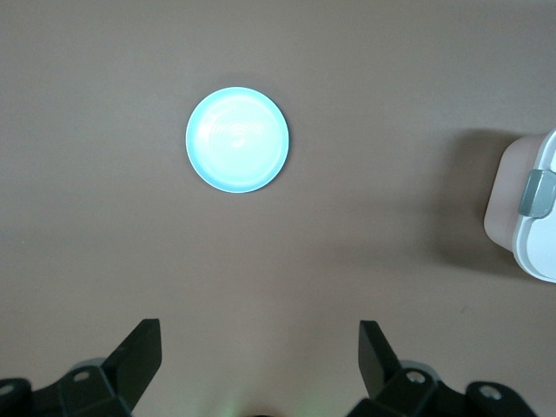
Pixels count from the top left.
1. At what distance from the camera does the blue plate appear?
0.607 m
2. Edge to edge, how wide is the blue plate?
0.184 m
